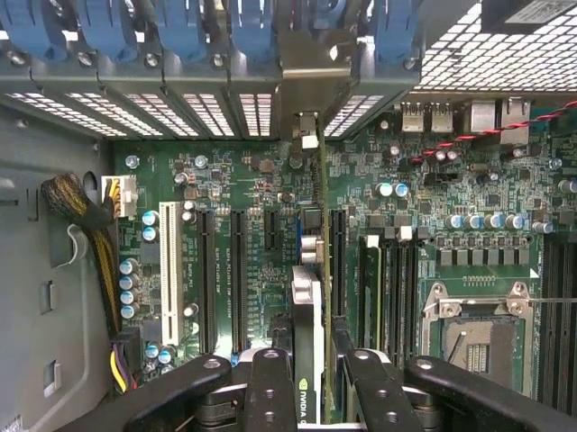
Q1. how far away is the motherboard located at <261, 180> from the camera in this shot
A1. around 221 mm

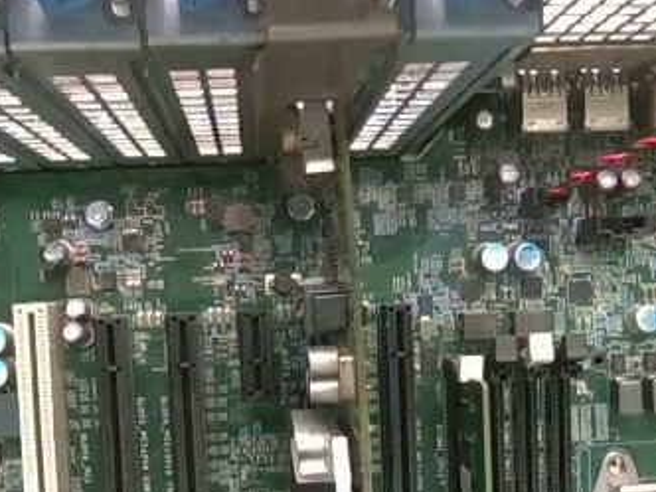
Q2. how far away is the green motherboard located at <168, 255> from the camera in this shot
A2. around 226 mm

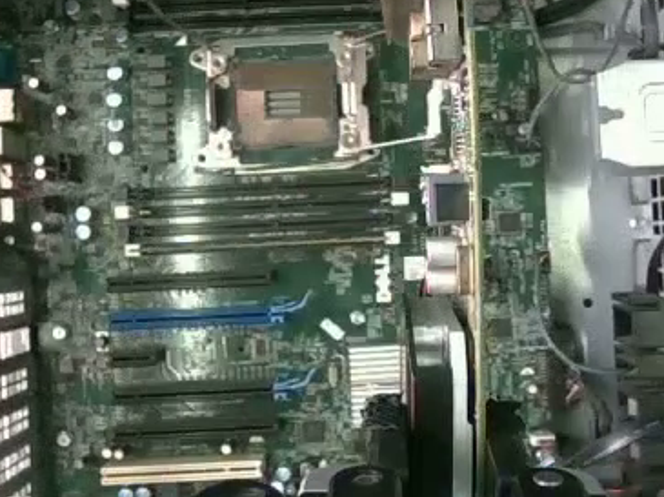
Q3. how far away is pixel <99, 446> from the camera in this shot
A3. around 413 mm

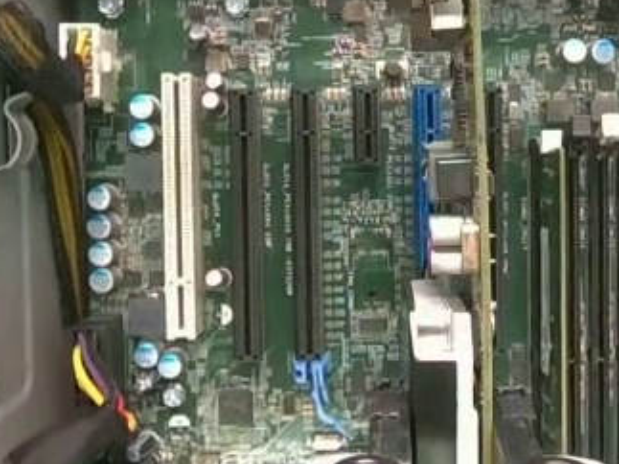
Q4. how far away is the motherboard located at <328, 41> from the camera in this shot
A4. around 253 mm

